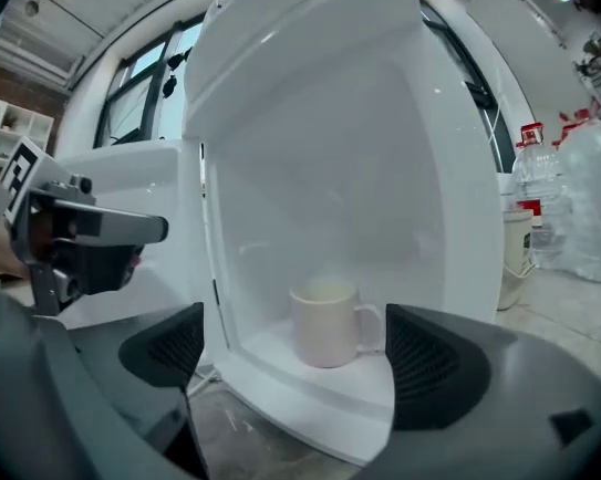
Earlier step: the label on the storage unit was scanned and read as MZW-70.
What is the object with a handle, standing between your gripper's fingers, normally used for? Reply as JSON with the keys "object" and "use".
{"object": "mug", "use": "holding drinks such as coffee or tea"}

Quick one: the cup at pixel column 327, row 322 nearer the lens than the point at column 211, row 317? Write 1 for yes and 0 for no.
1

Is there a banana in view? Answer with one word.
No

does the camera sit more than 15 centimetres from the point at column 232, row 282
Write 1 for yes and 0 for no.
1

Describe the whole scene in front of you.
Your two gripper fingers point toward an open white compartment with a pale mug standing inside it. Another gripper-like device with a black-and-white marker is at the left, and clear plastic bottles with red caps stand at the right. Tall dark-framed windows are visible in the background.

is the point at column 229, row 309 closer than 16 centimetres to the camera
Write 1 for yes and 0 for no.
0

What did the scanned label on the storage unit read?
The scanned label read MZW-70.

Is it the point at column 314, row 239 or the point at column 197, row 197 that's closer to the camera?
The point at column 197, row 197, by the look of it.

